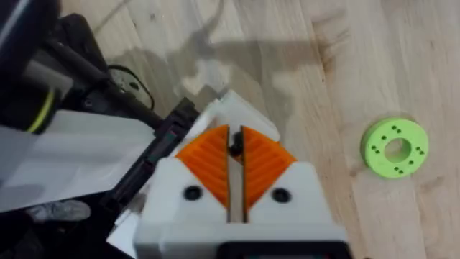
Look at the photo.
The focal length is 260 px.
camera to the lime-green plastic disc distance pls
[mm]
380 millimetres
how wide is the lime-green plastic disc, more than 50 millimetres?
yes
